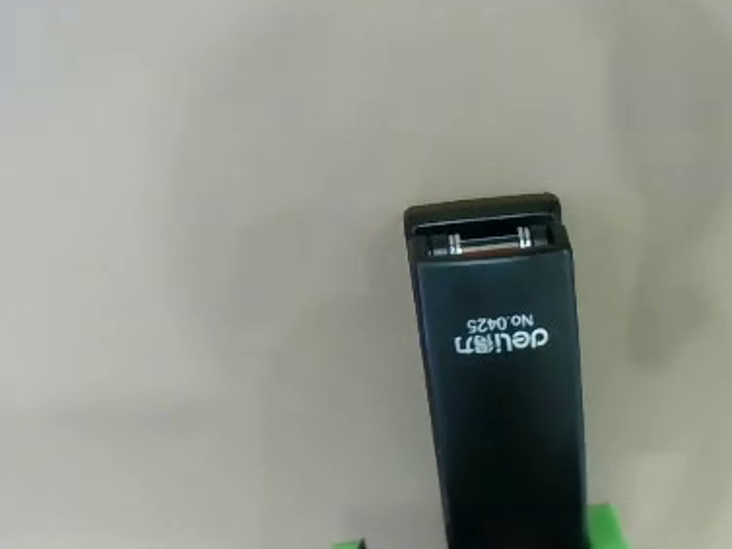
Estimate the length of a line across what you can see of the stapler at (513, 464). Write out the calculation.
Physical size: about 2.7 cm
Edge pixels: (439, 475), (585, 455)
Apparent size = sqrt((585 - 439)^2 + (475 - 455)^2) = 147 px
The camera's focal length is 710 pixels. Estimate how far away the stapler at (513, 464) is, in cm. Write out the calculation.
Depth = focal length * physical size / apparent size = 710 * 2.7 / 147 = 13.0 cm
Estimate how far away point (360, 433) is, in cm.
17.3
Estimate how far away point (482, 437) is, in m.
0.125
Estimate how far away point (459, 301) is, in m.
0.119
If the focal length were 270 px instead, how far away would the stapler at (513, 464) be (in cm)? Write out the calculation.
Depth = focal length * physical size / apparent size = 270 * 2.7 / 147 = 5.0 cm
